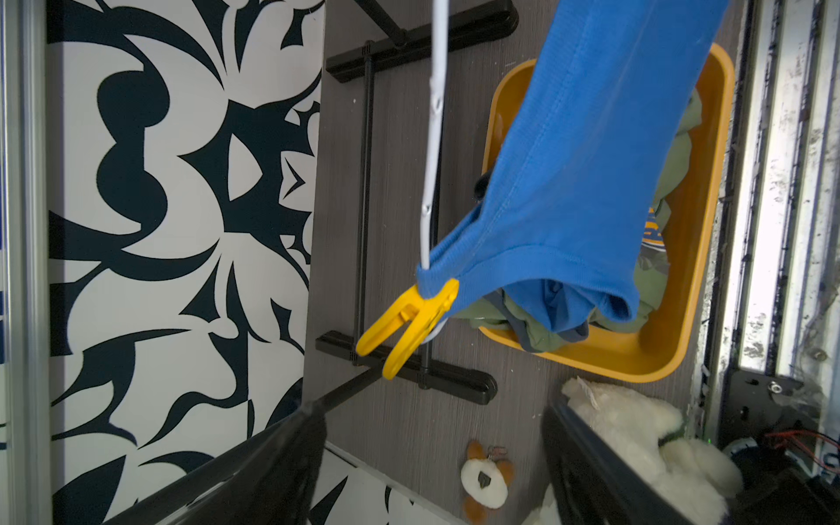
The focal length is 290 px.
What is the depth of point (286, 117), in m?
0.628
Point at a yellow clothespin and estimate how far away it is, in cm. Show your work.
Location: (412, 309)
Endpoints: (391, 305), (428, 335)
Size in the image = sqrt((428 - 391)**2 + (335 - 305)**2) = 48 px
Physical size ~ 2.3 cm
Distance from the camera = focal length * physical size / size in the image = 290 * 2.3 / 48 = 13.9 cm
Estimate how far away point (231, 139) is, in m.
0.546
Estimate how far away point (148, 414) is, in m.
0.471
